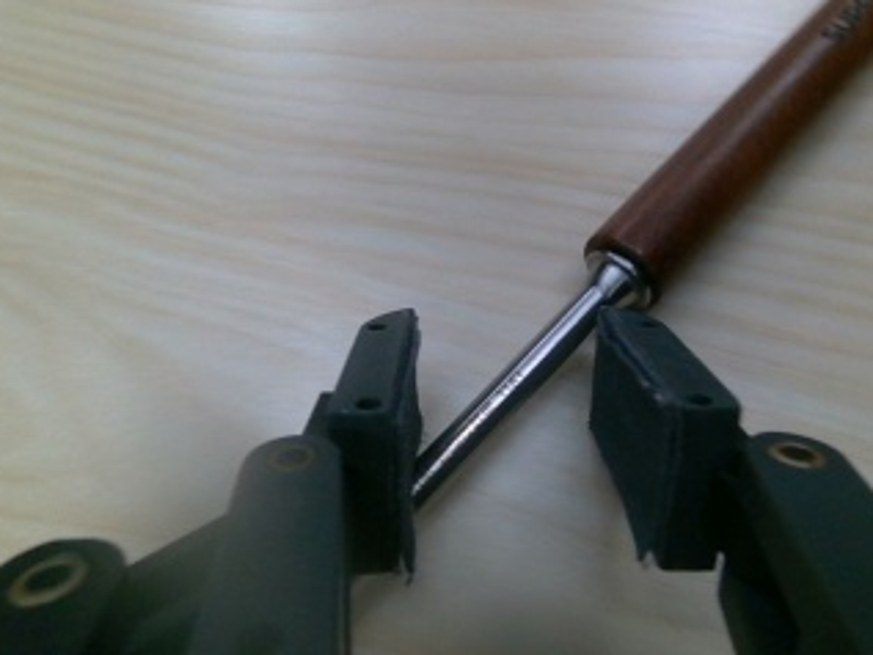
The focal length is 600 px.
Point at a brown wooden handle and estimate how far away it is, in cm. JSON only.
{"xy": [670, 213], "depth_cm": 10.1}
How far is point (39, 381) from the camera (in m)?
0.120
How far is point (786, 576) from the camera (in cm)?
5.5
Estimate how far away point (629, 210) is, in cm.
10.2
